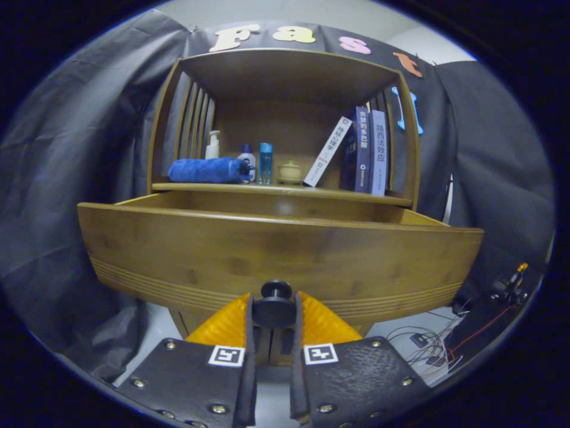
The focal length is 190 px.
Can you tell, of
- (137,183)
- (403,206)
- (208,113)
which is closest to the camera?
(403,206)

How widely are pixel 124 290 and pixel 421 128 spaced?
46.35 inches

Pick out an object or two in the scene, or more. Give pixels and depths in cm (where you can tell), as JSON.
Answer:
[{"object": "small pale lidded pot", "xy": [289, 172], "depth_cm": 56.8}, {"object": "rolled blue towel", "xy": [206, 170], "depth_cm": 37.6}, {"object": "wooden cabinet", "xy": [283, 65]}, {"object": "clear blue bottle", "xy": [265, 163]}, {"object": "drawer", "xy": [271, 258], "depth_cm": 15.8}, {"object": "white pump bottle", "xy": [212, 144], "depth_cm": 55.1}]

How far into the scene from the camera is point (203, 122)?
1.716 ft

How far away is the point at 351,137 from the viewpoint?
0.493 meters

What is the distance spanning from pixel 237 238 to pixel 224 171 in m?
0.273

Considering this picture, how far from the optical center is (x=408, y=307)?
16.9 centimetres

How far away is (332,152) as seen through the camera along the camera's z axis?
0.491 metres

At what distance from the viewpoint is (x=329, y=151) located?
1.618 ft

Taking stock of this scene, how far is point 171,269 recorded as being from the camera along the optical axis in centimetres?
16.4

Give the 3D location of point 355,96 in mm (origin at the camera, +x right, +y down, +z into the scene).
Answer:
(236, -439, 490)

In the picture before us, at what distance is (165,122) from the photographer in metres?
0.320

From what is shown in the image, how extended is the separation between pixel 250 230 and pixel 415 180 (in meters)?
0.356

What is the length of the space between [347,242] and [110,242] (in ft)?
0.836

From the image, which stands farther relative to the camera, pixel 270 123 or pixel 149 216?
pixel 270 123

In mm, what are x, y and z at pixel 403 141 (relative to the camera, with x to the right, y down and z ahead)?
(525, -369, 685)

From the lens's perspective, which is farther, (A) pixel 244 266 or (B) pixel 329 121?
(B) pixel 329 121

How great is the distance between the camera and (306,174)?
0.669 m
